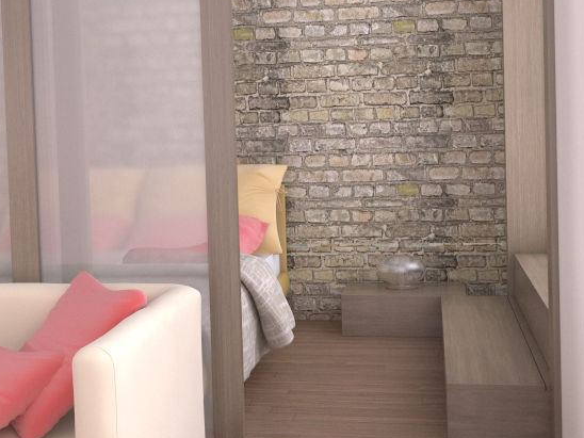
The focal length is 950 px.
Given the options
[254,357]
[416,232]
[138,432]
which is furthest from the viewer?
[416,232]

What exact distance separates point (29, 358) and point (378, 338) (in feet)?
10.4

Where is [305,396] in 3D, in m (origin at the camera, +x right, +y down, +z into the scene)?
(0.06, 0.80, 4.36)

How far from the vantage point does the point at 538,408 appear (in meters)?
3.63

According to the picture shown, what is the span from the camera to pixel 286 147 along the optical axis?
592 centimetres

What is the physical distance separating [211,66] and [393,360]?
240 centimetres

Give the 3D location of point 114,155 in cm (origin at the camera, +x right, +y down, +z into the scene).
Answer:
(-60, -22, 316)

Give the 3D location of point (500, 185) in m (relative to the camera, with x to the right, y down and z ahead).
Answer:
(1.25, -0.20, 5.76)

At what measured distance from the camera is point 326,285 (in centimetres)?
598

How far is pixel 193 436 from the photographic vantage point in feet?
9.36

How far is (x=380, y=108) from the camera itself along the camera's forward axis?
19.1ft

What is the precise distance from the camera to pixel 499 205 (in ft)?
19.0

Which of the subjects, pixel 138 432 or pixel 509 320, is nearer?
pixel 138 432

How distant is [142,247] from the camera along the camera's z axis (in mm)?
3176

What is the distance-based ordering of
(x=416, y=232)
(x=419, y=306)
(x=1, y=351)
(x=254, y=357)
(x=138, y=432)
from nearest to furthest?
(x=138, y=432)
(x=1, y=351)
(x=254, y=357)
(x=419, y=306)
(x=416, y=232)

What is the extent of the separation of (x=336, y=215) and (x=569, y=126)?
2.93 meters

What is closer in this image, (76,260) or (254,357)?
(76,260)

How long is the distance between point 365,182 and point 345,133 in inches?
12.8

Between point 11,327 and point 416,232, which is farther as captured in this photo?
point 416,232

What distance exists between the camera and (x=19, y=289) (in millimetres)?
2999

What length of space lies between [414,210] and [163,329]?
350 cm

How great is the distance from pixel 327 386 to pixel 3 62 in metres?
2.22

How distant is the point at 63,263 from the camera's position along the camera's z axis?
322cm
